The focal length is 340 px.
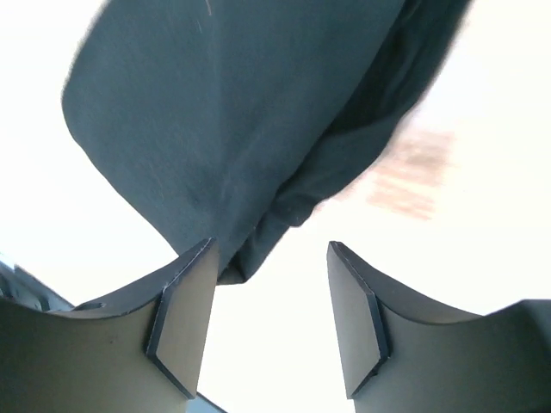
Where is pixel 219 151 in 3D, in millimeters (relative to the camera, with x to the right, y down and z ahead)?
(-29, -28, 174)

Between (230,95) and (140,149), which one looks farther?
(140,149)

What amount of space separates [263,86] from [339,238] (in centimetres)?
9.1

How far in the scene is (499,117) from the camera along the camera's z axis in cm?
13.5

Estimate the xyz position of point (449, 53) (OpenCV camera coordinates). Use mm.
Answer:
(71, -62, 137)

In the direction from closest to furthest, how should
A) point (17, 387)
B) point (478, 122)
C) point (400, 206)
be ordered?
point (17, 387) → point (478, 122) → point (400, 206)

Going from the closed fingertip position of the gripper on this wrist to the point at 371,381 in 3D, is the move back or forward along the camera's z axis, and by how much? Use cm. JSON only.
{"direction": "back", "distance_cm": 7.1}

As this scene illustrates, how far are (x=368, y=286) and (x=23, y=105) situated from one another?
0.349 metres

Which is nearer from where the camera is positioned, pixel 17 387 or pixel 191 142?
pixel 17 387

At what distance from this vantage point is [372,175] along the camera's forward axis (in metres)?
0.168

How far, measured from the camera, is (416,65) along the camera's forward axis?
0.461 feet

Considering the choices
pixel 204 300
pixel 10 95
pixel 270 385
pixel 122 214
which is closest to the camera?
pixel 204 300

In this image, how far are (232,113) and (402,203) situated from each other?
93 mm

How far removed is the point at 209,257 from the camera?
12.5 centimetres

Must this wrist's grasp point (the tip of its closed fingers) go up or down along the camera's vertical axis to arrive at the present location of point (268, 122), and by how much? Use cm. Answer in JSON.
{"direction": "up", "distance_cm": 5.6}

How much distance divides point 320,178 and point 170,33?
0.104 m

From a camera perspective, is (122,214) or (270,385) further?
(122,214)

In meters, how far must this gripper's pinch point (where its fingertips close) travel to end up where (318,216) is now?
0.049

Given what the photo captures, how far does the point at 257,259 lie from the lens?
0.707ft

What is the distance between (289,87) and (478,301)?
0.440 feet

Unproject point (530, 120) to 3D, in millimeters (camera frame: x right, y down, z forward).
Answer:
(99, -34, 130)

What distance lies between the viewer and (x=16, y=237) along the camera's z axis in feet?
1.291

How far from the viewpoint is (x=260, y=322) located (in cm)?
23.7

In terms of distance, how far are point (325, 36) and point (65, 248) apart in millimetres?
336

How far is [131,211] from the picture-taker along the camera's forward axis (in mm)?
272

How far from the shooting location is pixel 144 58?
6.98 inches

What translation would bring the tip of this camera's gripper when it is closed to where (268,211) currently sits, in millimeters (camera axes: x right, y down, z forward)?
(-2, -15, 36)
